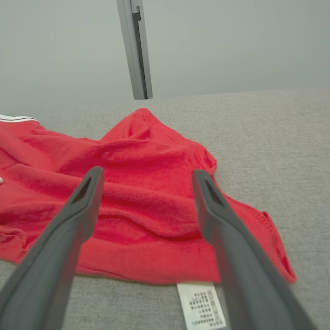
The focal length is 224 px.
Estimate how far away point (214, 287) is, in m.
0.151
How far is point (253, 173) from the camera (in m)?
0.229
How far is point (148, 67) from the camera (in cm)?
66.8
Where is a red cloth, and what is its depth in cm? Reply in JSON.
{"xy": [133, 201], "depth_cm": 18.2}
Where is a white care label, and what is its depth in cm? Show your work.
Pixel: (201, 304)
Opposite edges: (182, 310), (219, 301)
Apparent size = sqrt((219 - 182)^2 + (310 - 301)^2) = 38 px
Real size ≈ 2.5 cm
Depth = focal length * real size / apparent size = 224 * 2.5 / 38 = 14.7 cm
